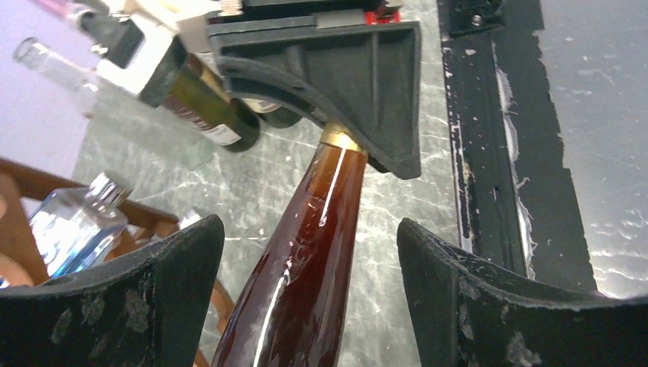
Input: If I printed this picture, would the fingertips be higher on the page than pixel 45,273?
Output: Yes.
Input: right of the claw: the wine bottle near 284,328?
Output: no
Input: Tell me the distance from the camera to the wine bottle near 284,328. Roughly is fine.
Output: Roughly 15 cm.
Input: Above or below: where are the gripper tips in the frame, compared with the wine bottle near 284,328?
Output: Above.
